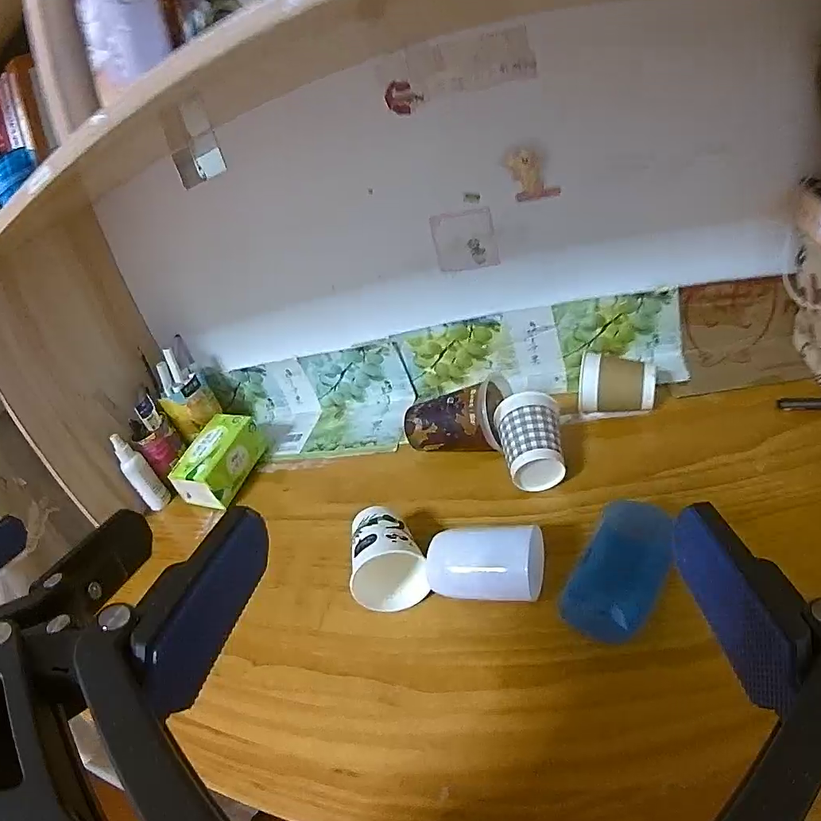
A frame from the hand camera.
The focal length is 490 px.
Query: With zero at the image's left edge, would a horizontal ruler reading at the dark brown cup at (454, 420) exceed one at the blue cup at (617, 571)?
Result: no
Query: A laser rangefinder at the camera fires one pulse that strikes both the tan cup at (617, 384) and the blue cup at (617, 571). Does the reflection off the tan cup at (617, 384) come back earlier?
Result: no
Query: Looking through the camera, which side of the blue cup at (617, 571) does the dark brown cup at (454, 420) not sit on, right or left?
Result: right
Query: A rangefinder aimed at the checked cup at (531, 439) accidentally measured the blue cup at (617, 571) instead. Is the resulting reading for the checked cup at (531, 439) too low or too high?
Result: too low
